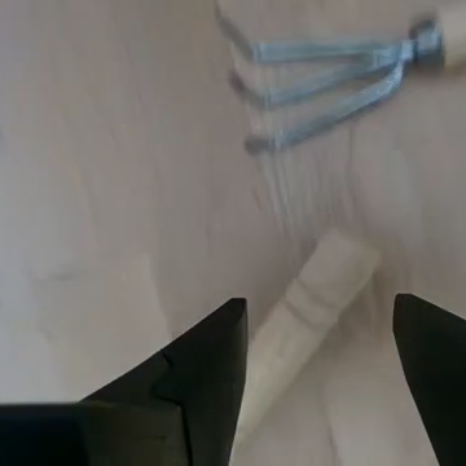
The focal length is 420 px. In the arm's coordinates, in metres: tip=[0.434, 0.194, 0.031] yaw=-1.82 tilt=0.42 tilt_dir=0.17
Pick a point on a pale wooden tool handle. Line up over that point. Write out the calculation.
Pale wooden tool handle: pixel (302, 322)
Where the gripper would land: (326, 298)
Offset right in the picture ≈ -0.008 m
Offset up in the picture ≈ -0.008 m
Picture right, in the arm's axes = (cos(yaw), sin(yaw)) = (cos(-1.82), sin(-1.82)) = (-0.247, -0.969)
Picture up, in the arm's axes = (-sin(yaw), cos(yaw)) = (0.969, -0.247)
Move = offset right · picture right + offset up · picture up = -0.008 · (-0.247, -0.969) + (-0.008) · (0.969, -0.247) = (-0.006, 0.010) m
Target = tip + move = (0.434, 0.194) + (-0.006, 0.010) = (0.428, 0.204) m
Length of the move = √((-0.006)² + 0.010²) = 0.012 m
Lined up already (within 0.02 m)? 0.012 < 0.02, so yes
